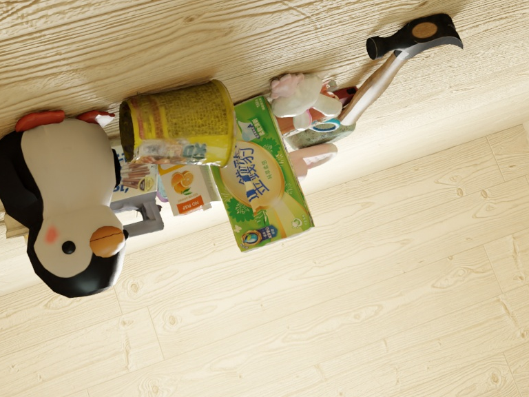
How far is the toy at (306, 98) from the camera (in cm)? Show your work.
Endpoints: (269, 101), (340, 101)
Real size ≈ 9.4 cm
Size in pixels = 340 − 269 = 71 px
Focal length ≈ 630 px
Depth = focal length × real size / size in pixels = 630 × 9.4 / 71 = 83.4 cm
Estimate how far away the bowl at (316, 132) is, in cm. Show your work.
Endpoints: (286, 142), (354, 124)
Real size ≈ 13.4 cm
Size in pixels = √((354 − 286)² + (142 − 124)²) = 70 px
Depth = focal length × real size / size in pixels = 630 × 13.4 / 70 = 120.6 cm
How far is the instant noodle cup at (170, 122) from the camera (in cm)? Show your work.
Endpoints: (119, 122), (235, 122)
Real size ≈ 12.6 cm
Size in pixels = 235 − 119 = 116 px
Depth = focal length × real size / size in pixels = 630 × 12.6 / 116 = 68.4 cm
